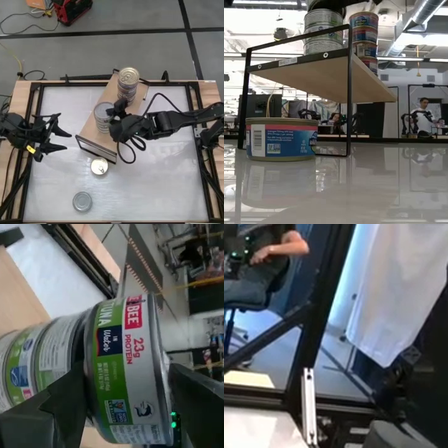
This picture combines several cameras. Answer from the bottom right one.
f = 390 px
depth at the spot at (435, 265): 291.8 centimetres
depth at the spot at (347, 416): 87.2 centimetres
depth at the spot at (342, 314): 383.4 centimetres
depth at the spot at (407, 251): 315.4 centimetres
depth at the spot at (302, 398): 76.8 centimetres
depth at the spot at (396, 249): 324.2 centimetres
